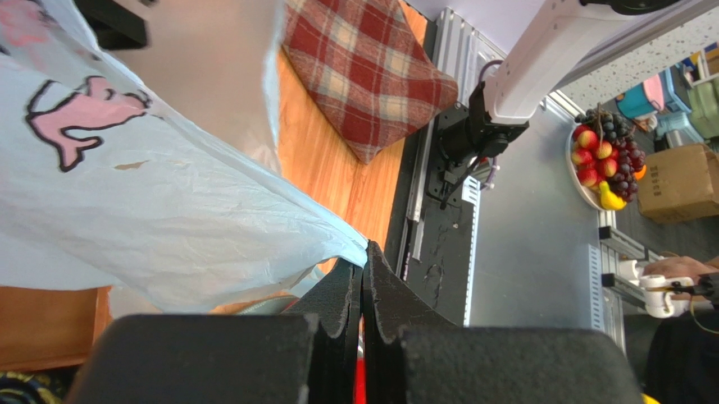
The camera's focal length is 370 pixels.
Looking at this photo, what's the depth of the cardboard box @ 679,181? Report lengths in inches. It's about 103.0 in away.
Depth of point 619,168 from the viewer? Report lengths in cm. I'd say 76.0 cm.
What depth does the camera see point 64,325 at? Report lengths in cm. 30.2 cm from the camera.
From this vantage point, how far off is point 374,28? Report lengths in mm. Depth: 551 mm.
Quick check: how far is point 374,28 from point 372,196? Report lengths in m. My estimate is 0.260 m.
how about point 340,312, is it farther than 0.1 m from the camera No.
